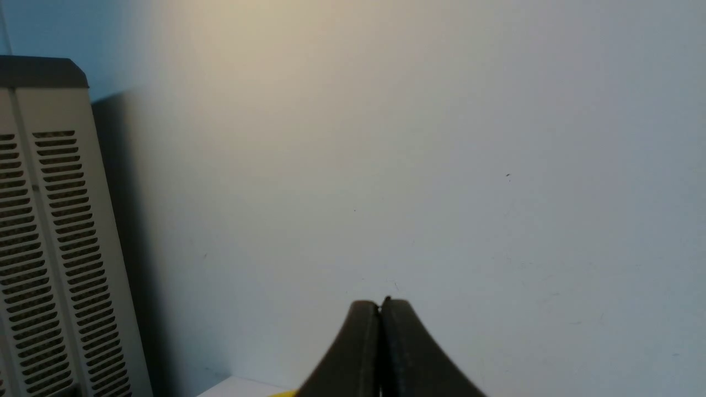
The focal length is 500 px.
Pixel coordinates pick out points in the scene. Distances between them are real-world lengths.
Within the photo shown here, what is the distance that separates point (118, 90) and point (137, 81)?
3.11 inches

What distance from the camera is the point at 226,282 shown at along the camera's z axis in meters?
1.059

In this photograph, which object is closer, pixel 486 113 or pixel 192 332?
pixel 486 113

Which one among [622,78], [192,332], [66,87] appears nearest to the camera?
[622,78]

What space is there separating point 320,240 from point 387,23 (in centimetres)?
37.6

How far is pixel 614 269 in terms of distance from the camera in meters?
0.609

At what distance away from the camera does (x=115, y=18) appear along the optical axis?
106.6cm

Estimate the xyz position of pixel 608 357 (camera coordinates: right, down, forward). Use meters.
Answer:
(0.310, 0.191, 0.639)

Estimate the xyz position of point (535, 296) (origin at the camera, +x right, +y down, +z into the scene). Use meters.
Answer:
(0.231, 0.120, 0.675)

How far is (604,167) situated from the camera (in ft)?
1.929

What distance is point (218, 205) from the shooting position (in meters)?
1.013

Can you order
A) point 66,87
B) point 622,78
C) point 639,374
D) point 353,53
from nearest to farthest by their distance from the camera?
point 622,78 → point 639,374 → point 353,53 → point 66,87

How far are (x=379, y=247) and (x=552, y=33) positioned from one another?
39.8 cm

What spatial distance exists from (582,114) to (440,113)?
0.182 metres

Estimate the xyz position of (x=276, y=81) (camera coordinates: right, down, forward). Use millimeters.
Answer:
(-147, -213, 846)

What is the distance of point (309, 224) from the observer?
0.882 m

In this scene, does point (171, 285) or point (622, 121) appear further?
point (171, 285)

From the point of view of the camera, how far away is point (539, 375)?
70.0 centimetres

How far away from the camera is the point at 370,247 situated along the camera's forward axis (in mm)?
817

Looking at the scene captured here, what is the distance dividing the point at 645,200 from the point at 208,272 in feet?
2.786

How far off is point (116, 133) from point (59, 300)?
395mm

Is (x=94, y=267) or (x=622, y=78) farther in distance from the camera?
(x=94, y=267)

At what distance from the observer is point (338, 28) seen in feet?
2.464
